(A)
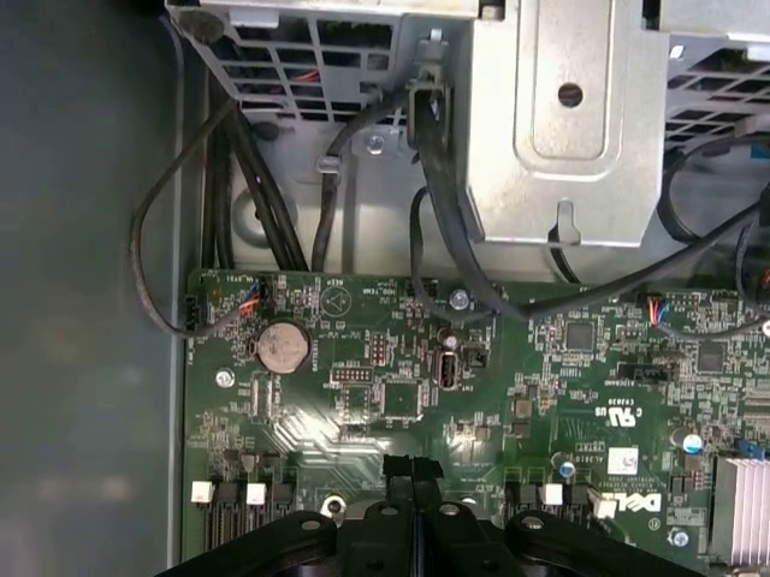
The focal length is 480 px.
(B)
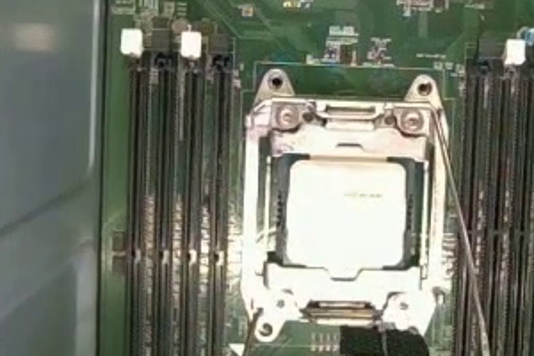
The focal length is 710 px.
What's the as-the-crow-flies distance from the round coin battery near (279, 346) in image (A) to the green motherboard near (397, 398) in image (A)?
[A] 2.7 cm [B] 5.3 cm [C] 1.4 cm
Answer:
[B] 5.3 cm
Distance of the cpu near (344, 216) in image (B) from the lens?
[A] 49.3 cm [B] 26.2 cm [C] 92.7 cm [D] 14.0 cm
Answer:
[B] 26.2 cm
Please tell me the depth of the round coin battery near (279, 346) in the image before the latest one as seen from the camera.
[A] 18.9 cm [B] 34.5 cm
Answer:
[A] 18.9 cm
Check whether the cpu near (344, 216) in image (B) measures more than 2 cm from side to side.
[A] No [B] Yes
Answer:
[B] Yes
